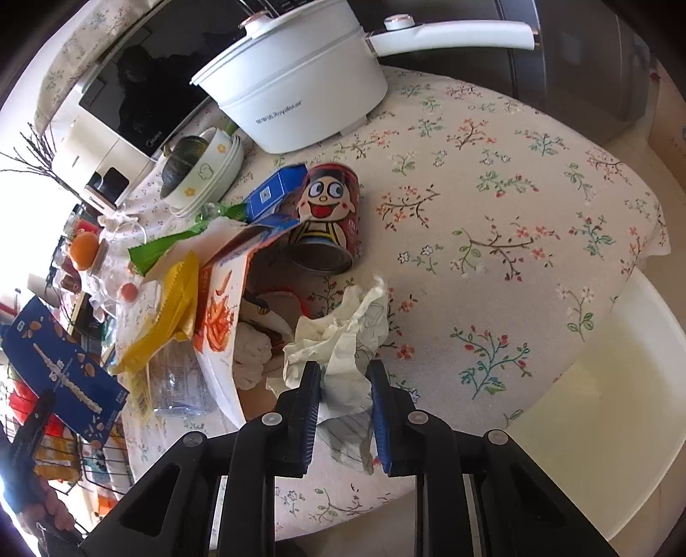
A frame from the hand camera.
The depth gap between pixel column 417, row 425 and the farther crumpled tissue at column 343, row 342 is 47 millimetres.
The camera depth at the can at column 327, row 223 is 174 millimetres.
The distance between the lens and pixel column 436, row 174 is 203 millimetres.
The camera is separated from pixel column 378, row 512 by 136 millimetres.
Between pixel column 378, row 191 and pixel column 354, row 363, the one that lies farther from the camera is pixel column 378, row 191.
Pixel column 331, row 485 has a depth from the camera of 152 millimetres.
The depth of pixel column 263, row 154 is 353 millimetres.
